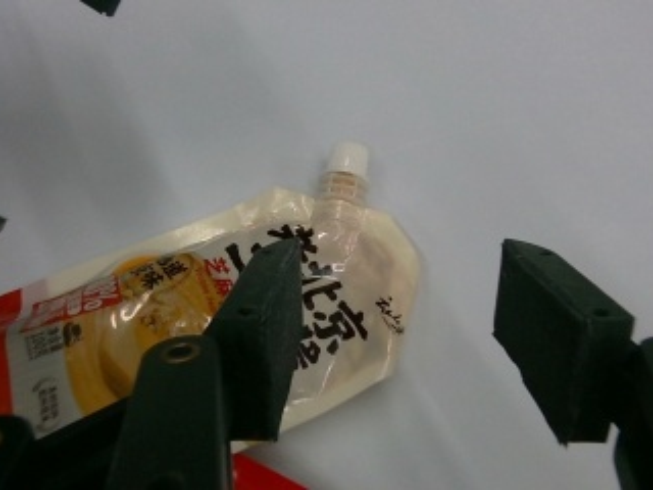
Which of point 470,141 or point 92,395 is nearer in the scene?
point 92,395

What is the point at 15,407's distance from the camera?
13.4 centimetres

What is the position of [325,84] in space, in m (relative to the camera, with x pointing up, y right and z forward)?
(0.083, 0.000, 0.229)

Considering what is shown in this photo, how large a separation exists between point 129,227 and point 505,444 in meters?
0.17

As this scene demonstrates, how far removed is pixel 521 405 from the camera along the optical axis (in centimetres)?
16.2

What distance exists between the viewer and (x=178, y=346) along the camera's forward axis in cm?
7.0

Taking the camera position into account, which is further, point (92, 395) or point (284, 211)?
point (284, 211)

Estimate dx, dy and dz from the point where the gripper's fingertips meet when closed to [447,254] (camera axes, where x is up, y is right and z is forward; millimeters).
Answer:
(2, 35, 77)

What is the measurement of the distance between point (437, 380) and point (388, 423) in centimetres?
2.4

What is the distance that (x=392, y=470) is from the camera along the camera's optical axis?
0.497ft

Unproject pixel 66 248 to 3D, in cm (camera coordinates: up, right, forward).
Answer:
(-0.1, -10.3, 18.5)

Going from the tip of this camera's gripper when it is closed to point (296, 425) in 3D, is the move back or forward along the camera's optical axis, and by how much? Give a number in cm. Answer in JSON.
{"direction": "forward", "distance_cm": 4.6}

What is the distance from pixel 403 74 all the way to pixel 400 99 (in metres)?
0.02

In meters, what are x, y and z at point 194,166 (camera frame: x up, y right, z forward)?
(0.035, -0.058, 0.204)

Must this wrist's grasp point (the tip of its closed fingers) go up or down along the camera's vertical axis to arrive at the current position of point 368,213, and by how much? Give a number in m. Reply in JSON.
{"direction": "up", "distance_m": 0.020}

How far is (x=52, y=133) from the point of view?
20.9 centimetres

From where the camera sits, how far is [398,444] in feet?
0.51

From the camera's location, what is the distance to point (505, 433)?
0.516 ft

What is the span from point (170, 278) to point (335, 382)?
70 millimetres

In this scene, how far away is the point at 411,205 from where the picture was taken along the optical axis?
7.85 inches

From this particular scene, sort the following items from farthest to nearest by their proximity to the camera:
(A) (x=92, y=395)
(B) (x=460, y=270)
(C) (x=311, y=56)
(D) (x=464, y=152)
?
(C) (x=311, y=56)
(D) (x=464, y=152)
(B) (x=460, y=270)
(A) (x=92, y=395)

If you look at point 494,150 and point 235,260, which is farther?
point 494,150

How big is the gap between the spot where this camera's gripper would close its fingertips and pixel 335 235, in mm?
72

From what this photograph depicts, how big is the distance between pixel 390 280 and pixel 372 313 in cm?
1.5

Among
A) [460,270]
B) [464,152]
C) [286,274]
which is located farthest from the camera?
[464,152]

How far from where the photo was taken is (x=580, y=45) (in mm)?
251

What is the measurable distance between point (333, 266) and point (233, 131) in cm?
8.6
